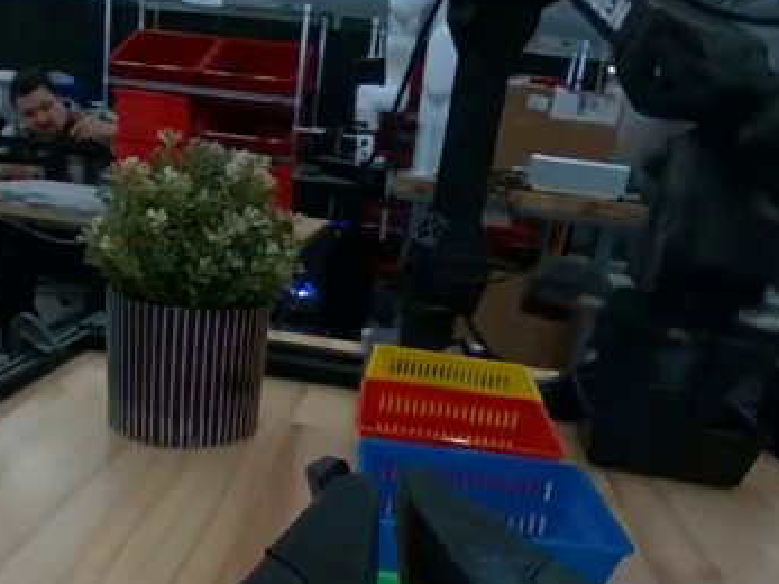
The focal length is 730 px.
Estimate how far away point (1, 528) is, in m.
0.464
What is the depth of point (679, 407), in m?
0.667
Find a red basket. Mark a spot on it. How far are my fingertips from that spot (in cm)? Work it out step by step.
Where the fingertips would meet: pixel (399, 507), depth: about 11.0 cm
Red basket: pixel (418, 414), depth: about 67.0 cm
Forward = object depth - fingertip depth = 67.0 - 11.0 = 56.0 cm
Right of the fingertips: about 7.0 cm
Down from the fingertips: about 1.2 cm
Straight-line distance = sqrt(forward^2 + right^2 + down^2) = sqrt(56.0^2 + 7.0^2 + 1.2^2) = 56.4 cm
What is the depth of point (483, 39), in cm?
63.1
